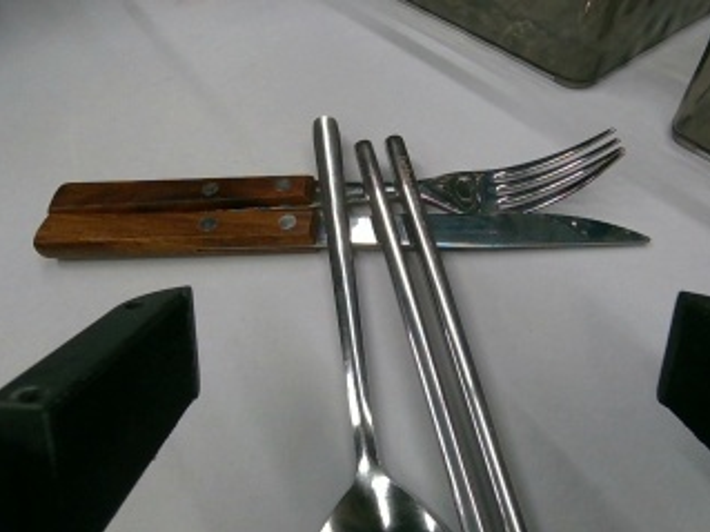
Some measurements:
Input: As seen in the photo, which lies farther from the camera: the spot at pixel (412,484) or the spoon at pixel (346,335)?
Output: It's the spoon at pixel (346,335).
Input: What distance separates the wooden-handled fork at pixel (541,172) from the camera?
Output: About 16.6 cm.
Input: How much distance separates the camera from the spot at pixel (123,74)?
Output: It's 25.2 cm away.
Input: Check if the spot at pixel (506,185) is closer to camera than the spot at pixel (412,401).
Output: No
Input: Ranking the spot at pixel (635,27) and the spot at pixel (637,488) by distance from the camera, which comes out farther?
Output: I'd go with the spot at pixel (635,27).
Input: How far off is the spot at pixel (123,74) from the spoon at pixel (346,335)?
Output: Approximately 19.9 cm.
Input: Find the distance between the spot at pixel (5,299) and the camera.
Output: The camera is 16.8 cm from the spot at pixel (5,299).
